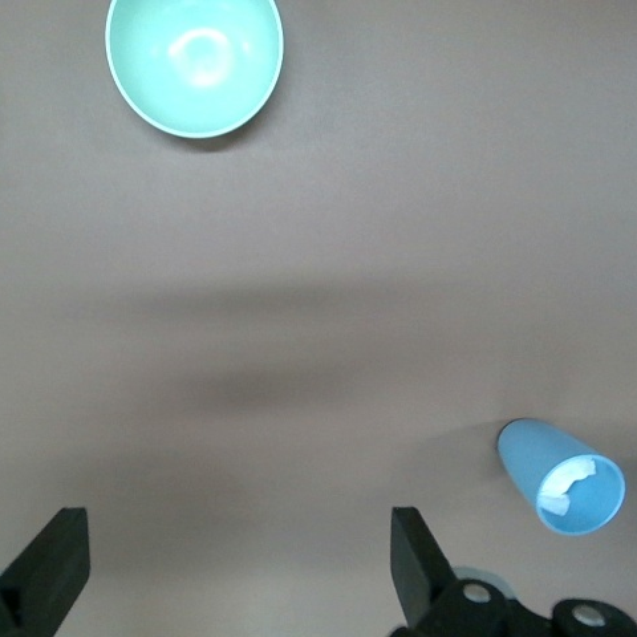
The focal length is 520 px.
Query: left shift needed to align gripper with the sky blue tapered plastic cup at 539,454?
A. No
B. Yes
Result: A. No
Query: left shift needed to align gripper with the pale green bowl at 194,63?
A. Yes
B. No
Result: A. Yes
Query: how far till the fingertips are even with the pale green bowl
A. 3.1 cm
B. 28.9 cm
C. 13.8 cm
D. 6.6 cm
Result: B. 28.9 cm
Query: How far is the sky blue tapered plastic cup at 539,454 from me, looking through this camera?
A. 21.8 cm
B. 47.3 cm
C. 102.7 cm
D. 10.0 cm
Result: B. 47.3 cm
